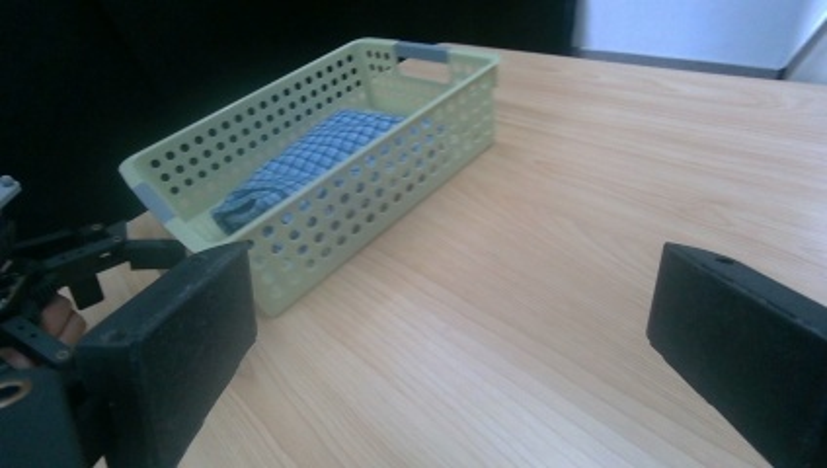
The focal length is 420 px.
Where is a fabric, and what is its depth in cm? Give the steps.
Position in the image: (348, 129)
Edge pixels: (214, 220), (375, 113)
Size in pixels = sqrt((375 - 214)^2 + (220 - 113)^2) = 193 px
Actual size ≈ 18.7 cm
Depth = focal length * actual size / size in pixels = 420 * 18.7 / 193 = 40.7 cm
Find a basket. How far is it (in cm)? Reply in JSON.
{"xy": [182, 174], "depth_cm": 40.9}
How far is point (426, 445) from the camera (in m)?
0.221
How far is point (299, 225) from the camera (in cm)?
28.6
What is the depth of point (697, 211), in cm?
29.8
